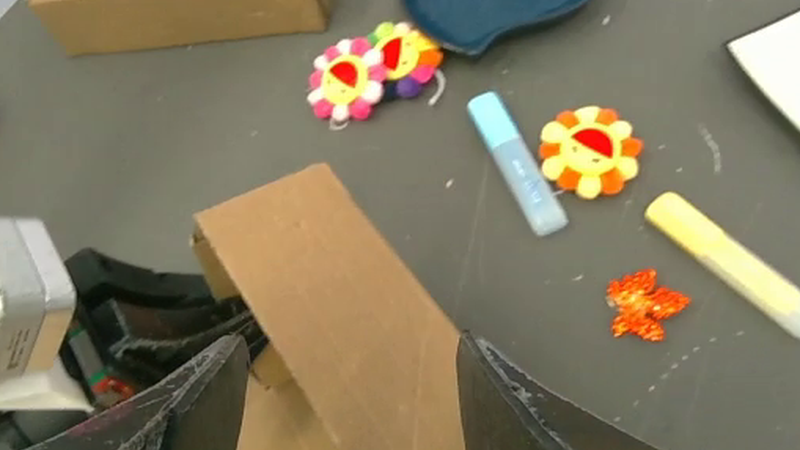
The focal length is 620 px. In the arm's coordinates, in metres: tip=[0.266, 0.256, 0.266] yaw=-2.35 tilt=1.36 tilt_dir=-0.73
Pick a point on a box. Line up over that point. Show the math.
Box: at (362, 339)
Where the gripper would land: (398, 421)
Offset right in the image ≈ -0.013 m
Offset up in the image ≈ 0.030 m
Image right, in the arm's axes = (cos(yaw), sin(yaw)) = (cos(-2.35), sin(-2.35)) = (-0.703, -0.711)
Image up, in the arm's axes = (-sin(yaw), cos(yaw)) = (0.711, -0.703)
Move = offset right * image right + offset up * image up = -0.013 * (-0.703, -0.711) + 0.030 * (0.711, -0.703) = (0.030, -0.012) m
New position = tip + move = (0.266, 0.256) + (0.030, -0.012) = (0.296, 0.244) m
Distance to move = sqrt(0.030^2 + (-0.012)^2) = 0.032 m
Lined up already (within 0.02 m)? 0.032 >= 0.02, so no
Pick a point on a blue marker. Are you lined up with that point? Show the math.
Blue marker: at (536, 200)
Where the gripper would land: (398, 421)
Offset right in the image ≈ 0.075 m
Offset up in the image ≈ 0.180 m
Image right, in the arm's axes = (cos(yaw), sin(yaw)) = (cos(-2.35), sin(-2.35)) = (-0.703, -0.711)
Image up, in the arm's axes = (-sin(yaw), cos(yaw)) = (0.711, -0.703)
Move = offset right * image right + offset up * image up = 0.075 * (-0.703, -0.711) + 0.180 * (0.711, -0.703) = (0.075, -0.180) m
New position = tip + move = (0.266, 0.256) + (0.075, -0.180) = (0.341, 0.076) m
Distance to move = sqrt(0.075^2 + (-0.180)^2) = 0.195 m
Lined up (within 0.02 m)? 0.195 >= 0.02, so no
